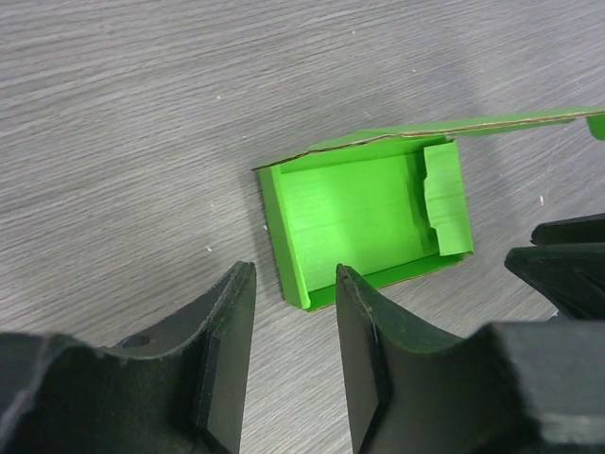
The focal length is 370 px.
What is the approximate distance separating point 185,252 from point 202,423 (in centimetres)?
13.8

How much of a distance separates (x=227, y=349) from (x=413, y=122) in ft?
0.737

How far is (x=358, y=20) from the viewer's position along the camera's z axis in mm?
249

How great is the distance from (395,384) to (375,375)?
1.4cm

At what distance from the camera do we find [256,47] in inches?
8.62

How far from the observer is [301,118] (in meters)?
0.229

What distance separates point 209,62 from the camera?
0.207 metres

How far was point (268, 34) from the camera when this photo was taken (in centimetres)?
22.2

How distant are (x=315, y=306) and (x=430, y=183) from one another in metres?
0.111

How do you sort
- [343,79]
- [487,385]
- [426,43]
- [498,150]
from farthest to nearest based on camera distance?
[498,150], [426,43], [343,79], [487,385]

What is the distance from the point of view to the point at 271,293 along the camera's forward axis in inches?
8.54

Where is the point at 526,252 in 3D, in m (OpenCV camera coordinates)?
(0.126, 0.013, 0.208)

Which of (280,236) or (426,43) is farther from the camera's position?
(426,43)

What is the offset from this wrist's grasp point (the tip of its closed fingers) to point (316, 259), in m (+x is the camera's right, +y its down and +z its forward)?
(0.011, 0.000, 0.078)

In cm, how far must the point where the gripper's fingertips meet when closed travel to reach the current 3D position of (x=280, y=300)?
7.4

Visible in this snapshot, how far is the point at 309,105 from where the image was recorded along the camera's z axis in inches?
9.11

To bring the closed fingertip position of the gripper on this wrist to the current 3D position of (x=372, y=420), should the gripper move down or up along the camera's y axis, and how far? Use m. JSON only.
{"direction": "down", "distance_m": 0.021}

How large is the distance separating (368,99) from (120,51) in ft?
0.494

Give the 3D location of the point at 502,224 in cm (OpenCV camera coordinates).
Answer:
(16.1, -0.4, 29.8)

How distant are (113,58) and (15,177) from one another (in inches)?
2.96

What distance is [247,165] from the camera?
0.701 feet

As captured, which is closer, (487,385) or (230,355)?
(487,385)

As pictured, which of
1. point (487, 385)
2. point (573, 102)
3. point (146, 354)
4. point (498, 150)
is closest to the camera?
point (487, 385)

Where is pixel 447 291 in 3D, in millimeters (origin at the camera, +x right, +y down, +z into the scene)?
(106, 46, 271)

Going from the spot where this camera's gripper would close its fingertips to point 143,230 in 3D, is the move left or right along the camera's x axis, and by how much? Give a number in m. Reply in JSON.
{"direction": "left", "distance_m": 0.079}

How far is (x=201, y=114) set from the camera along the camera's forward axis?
0.671 feet

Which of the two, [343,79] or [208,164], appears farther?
[343,79]
